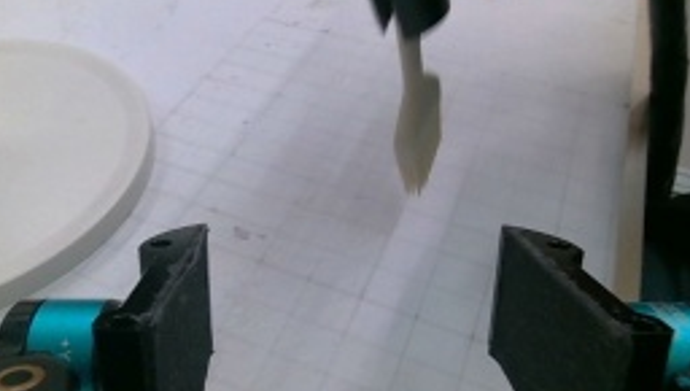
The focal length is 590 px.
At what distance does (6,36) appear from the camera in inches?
14.92

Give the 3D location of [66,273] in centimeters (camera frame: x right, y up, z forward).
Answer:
(-12.3, -3.4, 24.5)

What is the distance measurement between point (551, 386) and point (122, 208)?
8.85 inches

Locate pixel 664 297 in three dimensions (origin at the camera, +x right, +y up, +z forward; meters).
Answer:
(0.182, -0.059, 0.347)

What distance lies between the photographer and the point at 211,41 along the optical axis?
1.267 feet

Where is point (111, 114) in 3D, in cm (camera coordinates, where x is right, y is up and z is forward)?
(-12.5, 4.3, 30.9)

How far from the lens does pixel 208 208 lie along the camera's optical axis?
278mm

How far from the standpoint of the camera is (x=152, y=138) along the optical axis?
30.3 centimetres

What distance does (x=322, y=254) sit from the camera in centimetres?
26.3

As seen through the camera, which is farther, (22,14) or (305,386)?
(22,14)

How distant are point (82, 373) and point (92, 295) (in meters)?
0.182

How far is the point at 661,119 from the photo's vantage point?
37.0 centimetres

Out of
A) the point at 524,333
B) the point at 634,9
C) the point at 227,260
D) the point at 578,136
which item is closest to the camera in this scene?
the point at 524,333

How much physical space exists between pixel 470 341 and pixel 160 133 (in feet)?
0.639

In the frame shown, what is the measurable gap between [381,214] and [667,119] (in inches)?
7.92

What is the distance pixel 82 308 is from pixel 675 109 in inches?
14.90

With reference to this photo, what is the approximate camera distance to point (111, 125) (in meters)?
0.303

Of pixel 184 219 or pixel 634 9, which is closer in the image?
pixel 184 219

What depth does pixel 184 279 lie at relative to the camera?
0.283ft

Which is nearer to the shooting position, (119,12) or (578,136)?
(578,136)

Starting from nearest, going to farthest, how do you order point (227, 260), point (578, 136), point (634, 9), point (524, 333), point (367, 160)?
point (524, 333) < point (227, 260) < point (367, 160) < point (578, 136) < point (634, 9)

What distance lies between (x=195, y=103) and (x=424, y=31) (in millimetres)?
205

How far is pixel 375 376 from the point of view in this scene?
0.222 metres
